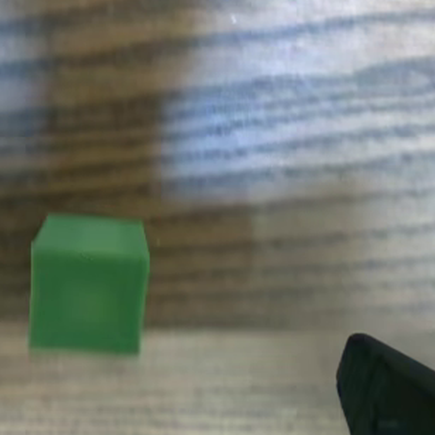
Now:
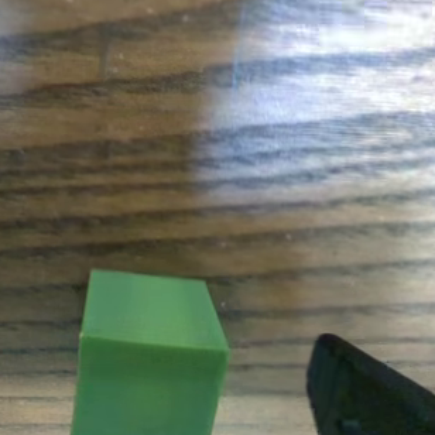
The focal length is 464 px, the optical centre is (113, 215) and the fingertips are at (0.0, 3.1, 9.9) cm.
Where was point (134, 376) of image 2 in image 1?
[76, 280]
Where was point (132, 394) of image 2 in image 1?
[75, 296]
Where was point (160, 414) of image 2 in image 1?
[98, 313]
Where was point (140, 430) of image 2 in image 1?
[84, 327]
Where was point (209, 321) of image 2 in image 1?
[138, 243]
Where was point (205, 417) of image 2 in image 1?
[134, 314]
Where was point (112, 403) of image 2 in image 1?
[61, 304]
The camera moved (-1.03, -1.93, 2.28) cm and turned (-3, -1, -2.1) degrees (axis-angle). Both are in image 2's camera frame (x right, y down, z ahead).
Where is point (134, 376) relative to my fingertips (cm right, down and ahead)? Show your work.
Same point in image 1: (76, 280)
Lens distortion: small
With the camera's turn undone = (76, 280) rotated by (3, 1, 2.1) degrees = (82, 254)
Parallax in y = 254 − 376 = -122 px
Pixels from centre = 254 − 215 = 39 px
Depth = (focal length × move down − pixels from centre × move ahead) ÷ parallax = (464 × (-1.93) − 39 × 2.28) ÷ (-122) = (-895.52 − 88.92) ÷ (-122) = -984.44 ÷ (-122) = 8.1 cm
Right of the camera = (x − centre x) × depth ÷ focal length = (134 − 113) × 8.1 ÷ 464 = 0.4 cm
Down from the camera = (y − centre y) × depth ÷ focal length = (376 − 215) × 8.1 ÷ 464 = 2.8 cm
From the fingertips = (right, down, depth) − fingertips = (0.4, 2.8, 8.1) − (0.0, 3.1, 9.9) = (0.4, -0.3, -1.8) cm
If I closed now, would that point be between the fingertips? maybe
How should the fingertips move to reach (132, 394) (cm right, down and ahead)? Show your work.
Same point in image 1: (75, 296)
Lens distortion: small
With the camera's turn undone = (75, 296) rotated by (3, 1, 2.1) degrees = (81, 270)
Parallax in y = 270 − 394 = -124 px
Pixels from centre = 270 − 215 = 55 px
Depth = (focal length × move down − pixels from centre × move ahead) ÷ parallax = (464 × (-1.93) − 55 × 2.28) ÷ (-124) = (-895.52 − 125.4) ÷ (-124) = -1020.92 ÷ (-124) = 8.2 cm
Right of the camera = (x − centre x) × depth ÷ focal length = (132 − 113) × 8.2 ÷ 464 = 0.3 cm
Down from the camera = (y − centre y) × depth ÷ focal length = (394 − 215) × 8.2 ÷ 464 = 3.2 cm
From the fingertips = (right, down, depth) − fingertips = (0.3, 3.2, 8.2) − (0.0, 3.1, 9.9) = (0.3, 0.1, -1.7) cm
If I closed now, would that point be between the fingertips? yes
